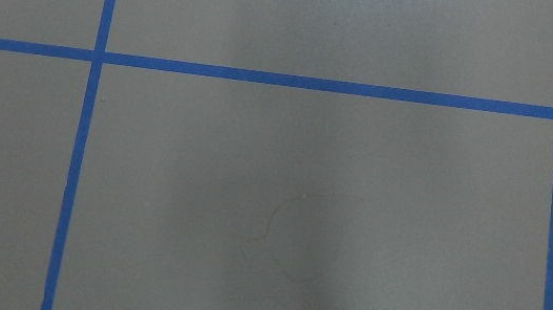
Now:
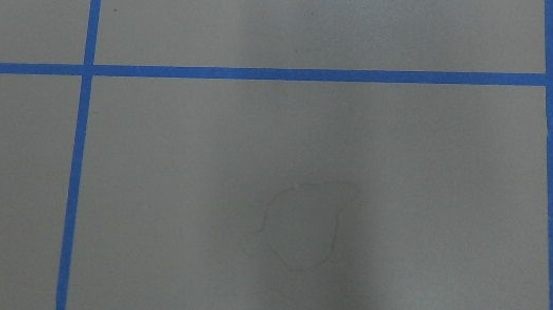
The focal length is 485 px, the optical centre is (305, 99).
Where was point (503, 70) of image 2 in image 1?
[518, 100]
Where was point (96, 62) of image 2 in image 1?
[107, 49]
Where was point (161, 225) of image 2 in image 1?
[161, 223]
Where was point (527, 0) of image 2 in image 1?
[547, 34]
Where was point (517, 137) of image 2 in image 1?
[526, 168]
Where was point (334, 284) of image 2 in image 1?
[332, 297]
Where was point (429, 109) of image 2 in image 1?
[443, 131]
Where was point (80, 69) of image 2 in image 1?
[90, 55]
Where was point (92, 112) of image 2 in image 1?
[99, 100]
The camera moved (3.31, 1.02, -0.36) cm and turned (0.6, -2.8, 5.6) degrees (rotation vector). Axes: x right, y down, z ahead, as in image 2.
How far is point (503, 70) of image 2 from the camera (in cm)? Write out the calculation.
Same point in image 1: (518, 100)
Lens distortion: small
With the camera's turn undone = (518, 100) rotated by (-0.6, 2.8, -5.6) degrees = (546, 83)
Disparity in x = 546 - 503 = 43 px
Pixels from centre = 546 - 305 = 241 px
Depth = (focal length * move right - pixels from centre * move ahead) / disparity = (485 * 3.31 - 241 * (-0.36)) / 43 = (1605.35 - (-86.76)) / 43 = 1692.11 / 43 = 39.4 cm
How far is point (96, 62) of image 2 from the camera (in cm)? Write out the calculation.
Same point in image 1: (107, 49)
Lens distortion: small
With the camera's turn undone = (107, 49) rotated by (-0.6, 2.8, -5.6) degrees = (131, 73)
Disparity in x = 131 - 96 = 35 px
Pixels from centre = 131 - 305 = -174 px
Depth = (focal length * move right - pixels from centre * move ahead) / disparity = (485 * 3.31 - (-174) * (-0.36)) / 35 = (1605.35 - 62.64) / 35 = 1542.71 / 35 = 44.1 cm
